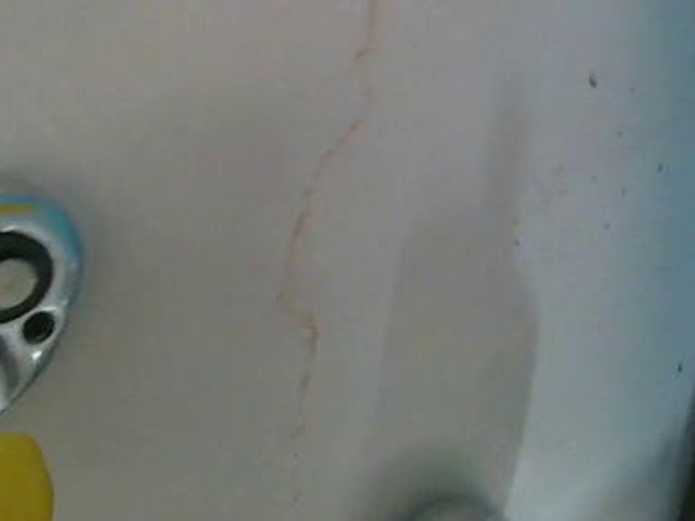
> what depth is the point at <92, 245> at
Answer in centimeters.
It's 12 centimeters away.
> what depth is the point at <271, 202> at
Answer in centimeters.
It's 13 centimeters away.
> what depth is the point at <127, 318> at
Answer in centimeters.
It's 13 centimeters away.
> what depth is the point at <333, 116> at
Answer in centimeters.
It's 13 centimeters away.
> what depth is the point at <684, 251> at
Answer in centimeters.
It's 15 centimeters away.
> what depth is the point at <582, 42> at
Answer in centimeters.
It's 14 centimeters away.
